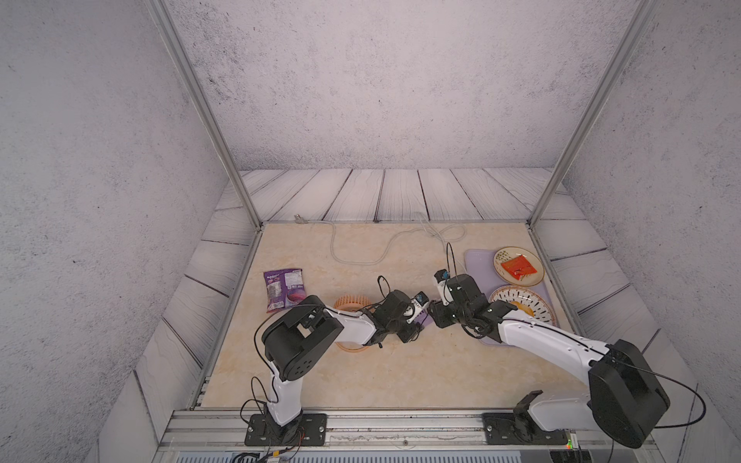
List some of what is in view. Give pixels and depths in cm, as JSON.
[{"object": "beige plate with red packet", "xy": [518, 265], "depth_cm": 106.4}, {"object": "red snack packet", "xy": [518, 266], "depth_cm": 105.2}]
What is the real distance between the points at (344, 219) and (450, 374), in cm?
73.5
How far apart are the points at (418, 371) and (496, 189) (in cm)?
74.6
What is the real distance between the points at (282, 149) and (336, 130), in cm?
20.7
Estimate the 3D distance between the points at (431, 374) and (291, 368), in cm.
49.7
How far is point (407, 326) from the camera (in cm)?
84.1
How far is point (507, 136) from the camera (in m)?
0.981
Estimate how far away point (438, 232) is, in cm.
118.7
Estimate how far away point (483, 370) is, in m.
0.847
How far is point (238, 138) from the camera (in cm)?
98.1
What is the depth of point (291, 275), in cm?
103.9
